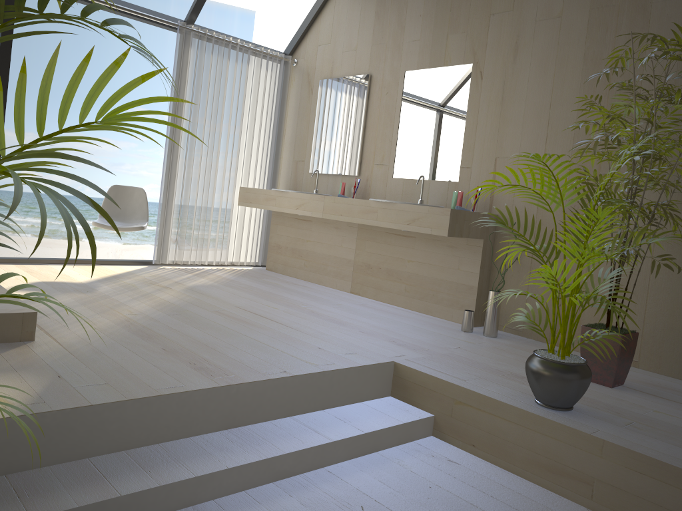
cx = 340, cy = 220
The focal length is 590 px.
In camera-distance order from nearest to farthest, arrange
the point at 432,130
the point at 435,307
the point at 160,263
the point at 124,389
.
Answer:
the point at 124,389, the point at 435,307, the point at 432,130, the point at 160,263

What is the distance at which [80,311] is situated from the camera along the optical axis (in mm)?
3143

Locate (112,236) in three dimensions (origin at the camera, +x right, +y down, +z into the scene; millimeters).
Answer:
(-5653, 406, 14611)

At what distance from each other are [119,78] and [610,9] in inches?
516

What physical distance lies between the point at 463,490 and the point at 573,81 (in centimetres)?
261

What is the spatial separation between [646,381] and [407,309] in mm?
1734

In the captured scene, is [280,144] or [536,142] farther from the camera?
[280,144]

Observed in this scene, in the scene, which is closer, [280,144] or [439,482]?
[439,482]

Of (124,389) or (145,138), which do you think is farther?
(145,138)

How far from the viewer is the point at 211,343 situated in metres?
2.79

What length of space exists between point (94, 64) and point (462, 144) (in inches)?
486

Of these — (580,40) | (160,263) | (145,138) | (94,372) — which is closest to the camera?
(94,372)

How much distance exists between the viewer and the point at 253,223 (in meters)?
5.68

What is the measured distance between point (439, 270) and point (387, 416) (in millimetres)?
1777

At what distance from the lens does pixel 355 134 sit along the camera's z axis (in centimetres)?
509

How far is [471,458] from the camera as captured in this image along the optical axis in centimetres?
246

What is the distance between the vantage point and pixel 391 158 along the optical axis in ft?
15.7

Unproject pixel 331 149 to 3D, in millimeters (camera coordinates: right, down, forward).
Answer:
(-87, -638, 5309)

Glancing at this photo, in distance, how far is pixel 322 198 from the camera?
4581mm

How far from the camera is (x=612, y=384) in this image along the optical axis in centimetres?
281

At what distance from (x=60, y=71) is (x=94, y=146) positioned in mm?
1864

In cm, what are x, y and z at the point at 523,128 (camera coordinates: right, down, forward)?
(122, -61, 393)

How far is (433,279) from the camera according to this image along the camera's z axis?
13.9 ft
